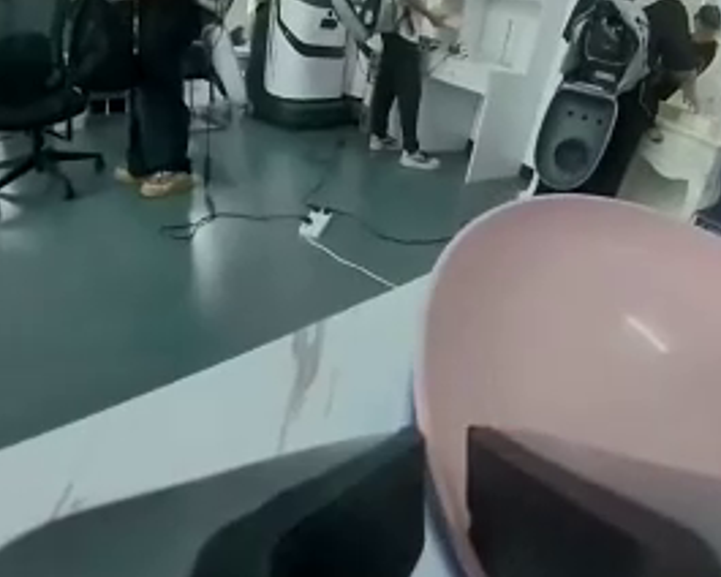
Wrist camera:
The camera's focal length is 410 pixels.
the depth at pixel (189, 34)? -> Around 145 cm
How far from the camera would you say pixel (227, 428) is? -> Around 17 cm
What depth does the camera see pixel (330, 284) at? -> Around 151 cm
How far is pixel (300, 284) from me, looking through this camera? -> Around 150 cm
